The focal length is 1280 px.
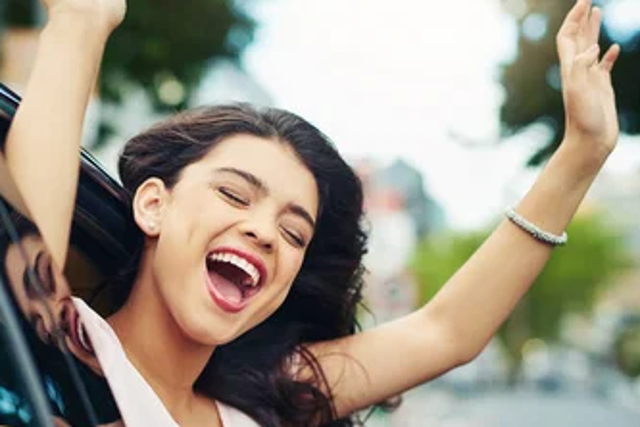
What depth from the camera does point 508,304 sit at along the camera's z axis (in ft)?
6.82

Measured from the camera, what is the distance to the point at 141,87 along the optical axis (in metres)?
13.9

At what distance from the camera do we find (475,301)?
2.06 metres

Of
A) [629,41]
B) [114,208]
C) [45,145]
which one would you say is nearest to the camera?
[45,145]

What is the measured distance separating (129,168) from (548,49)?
10.1 metres

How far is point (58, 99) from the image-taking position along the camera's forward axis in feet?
5.20

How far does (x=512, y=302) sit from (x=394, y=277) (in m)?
12.0

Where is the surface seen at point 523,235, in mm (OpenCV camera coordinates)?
(321, 35, 2049)

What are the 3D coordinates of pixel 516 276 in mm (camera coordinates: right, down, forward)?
(310, 99, 2054)

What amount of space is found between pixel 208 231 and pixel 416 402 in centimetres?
3528

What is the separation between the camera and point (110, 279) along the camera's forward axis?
1878 mm

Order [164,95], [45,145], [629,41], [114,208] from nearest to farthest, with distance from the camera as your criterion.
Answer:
[45,145]
[114,208]
[629,41]
[164,95]

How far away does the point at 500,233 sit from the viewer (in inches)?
81.6

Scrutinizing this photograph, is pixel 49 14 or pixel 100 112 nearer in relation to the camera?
pixel 49 14

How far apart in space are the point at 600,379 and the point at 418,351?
81395mm

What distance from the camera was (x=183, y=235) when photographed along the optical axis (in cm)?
175

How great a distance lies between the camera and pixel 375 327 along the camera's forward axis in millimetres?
2119

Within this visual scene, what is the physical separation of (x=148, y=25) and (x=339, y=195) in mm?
11026

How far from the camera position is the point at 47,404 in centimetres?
127

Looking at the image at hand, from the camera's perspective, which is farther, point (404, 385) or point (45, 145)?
point (404, 385)

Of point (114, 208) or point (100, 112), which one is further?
point (100, 112)

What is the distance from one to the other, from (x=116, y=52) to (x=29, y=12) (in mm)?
944

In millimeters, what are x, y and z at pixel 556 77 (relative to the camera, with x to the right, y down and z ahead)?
(2027, -1164, 11208)
